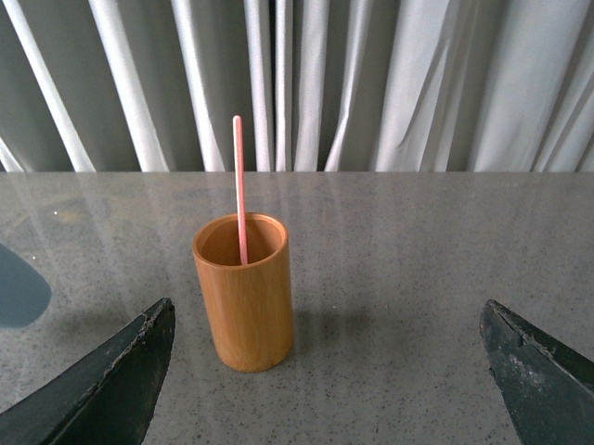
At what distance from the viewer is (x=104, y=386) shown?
68 millimetres

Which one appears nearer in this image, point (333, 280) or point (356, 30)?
point (333, 280)

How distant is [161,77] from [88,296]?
0.403 metres

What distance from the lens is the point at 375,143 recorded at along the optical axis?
69.5cm

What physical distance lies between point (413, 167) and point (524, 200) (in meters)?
0.191

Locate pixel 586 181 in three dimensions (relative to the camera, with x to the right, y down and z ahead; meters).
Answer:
(0.519, -0.081, 0.656)

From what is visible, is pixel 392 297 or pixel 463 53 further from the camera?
pixel 463 53

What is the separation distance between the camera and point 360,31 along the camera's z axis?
556 millimetres

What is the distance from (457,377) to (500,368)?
0.952 feet

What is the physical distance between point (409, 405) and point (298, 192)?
397 millimetres

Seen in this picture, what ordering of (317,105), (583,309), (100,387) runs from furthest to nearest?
(317,105)
(583,309)
(100,387)

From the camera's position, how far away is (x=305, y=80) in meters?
0.602

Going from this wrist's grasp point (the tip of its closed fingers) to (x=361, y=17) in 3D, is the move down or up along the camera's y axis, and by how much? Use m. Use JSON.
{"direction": "up", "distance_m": 0.333}

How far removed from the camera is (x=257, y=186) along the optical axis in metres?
0.659

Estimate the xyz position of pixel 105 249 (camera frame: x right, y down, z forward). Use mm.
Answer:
(-269, 33, 516)

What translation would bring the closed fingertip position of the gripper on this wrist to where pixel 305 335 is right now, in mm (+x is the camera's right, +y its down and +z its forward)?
(1, 91, 286)

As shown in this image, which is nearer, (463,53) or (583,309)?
(583,309)

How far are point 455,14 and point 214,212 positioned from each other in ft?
1.507

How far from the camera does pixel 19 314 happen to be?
0.340 meters

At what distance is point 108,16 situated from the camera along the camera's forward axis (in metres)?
0.558

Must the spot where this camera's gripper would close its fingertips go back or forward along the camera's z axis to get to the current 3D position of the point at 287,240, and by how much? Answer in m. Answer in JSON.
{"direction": "forward", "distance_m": 0.208}

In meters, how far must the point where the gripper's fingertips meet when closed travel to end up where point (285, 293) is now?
0.227

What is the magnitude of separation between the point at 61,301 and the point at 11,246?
0.176m

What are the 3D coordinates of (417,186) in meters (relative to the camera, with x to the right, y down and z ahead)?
(0.211, -0.069, 0.648)

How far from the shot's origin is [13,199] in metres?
0.638

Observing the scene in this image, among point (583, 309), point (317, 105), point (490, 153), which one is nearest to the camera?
point (583, 309)

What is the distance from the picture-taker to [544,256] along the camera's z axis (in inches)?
19.09
